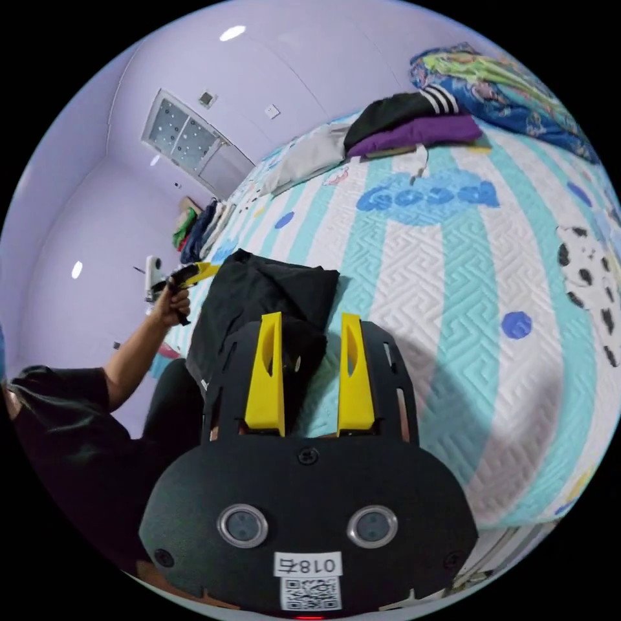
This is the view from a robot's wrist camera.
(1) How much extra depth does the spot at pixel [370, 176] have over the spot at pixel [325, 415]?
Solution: approximately 14.4 centimeters
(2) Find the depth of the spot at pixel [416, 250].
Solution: approximately 21.1 centimeters
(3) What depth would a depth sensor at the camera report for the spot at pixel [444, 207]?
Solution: approximately 20.9 centimeters
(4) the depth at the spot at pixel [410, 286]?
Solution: approximately 19.8 centimeters
